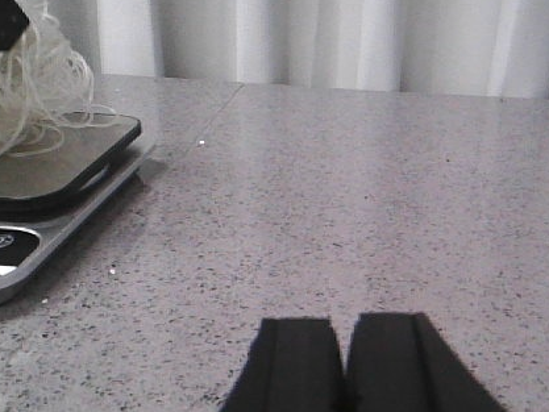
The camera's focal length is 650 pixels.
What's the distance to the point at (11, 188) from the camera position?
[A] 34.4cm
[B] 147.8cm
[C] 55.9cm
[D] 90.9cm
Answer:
[A] 34.4cm
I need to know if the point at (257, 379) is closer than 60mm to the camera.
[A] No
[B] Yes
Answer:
[A] No
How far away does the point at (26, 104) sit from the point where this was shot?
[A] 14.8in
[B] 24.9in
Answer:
[A] 14.8in
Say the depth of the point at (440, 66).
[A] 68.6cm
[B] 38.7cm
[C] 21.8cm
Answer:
[A] 68.6cm
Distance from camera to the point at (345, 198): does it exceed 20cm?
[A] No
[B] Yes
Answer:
[B] Yes
